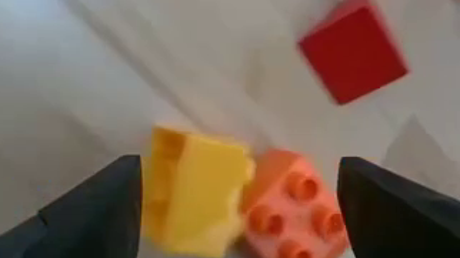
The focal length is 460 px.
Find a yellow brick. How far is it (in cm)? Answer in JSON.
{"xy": [193, 190], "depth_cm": 12.2}
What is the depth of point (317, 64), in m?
0.17
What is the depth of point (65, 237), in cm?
6.6
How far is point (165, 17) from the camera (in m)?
0.15
